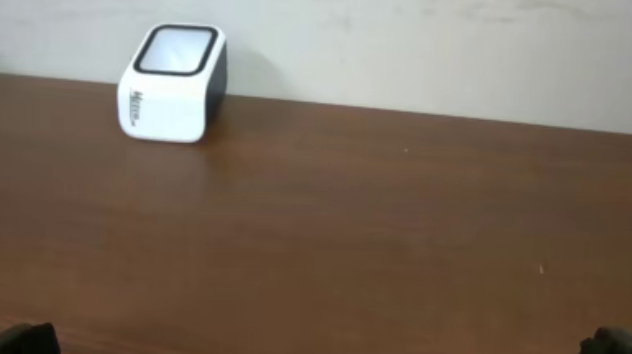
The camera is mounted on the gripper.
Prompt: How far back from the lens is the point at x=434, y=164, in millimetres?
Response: Somewhere near 517 mm.

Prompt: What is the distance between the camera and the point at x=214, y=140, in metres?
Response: The camera is 0.548 m from the point at x=214, y=140.

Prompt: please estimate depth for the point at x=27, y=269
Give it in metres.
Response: It's 0.370 m away.

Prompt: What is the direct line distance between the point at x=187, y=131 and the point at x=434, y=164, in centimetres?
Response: Approximately 24.5 cm.

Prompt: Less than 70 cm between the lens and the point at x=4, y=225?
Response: Yes

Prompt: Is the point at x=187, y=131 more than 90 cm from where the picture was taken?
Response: No

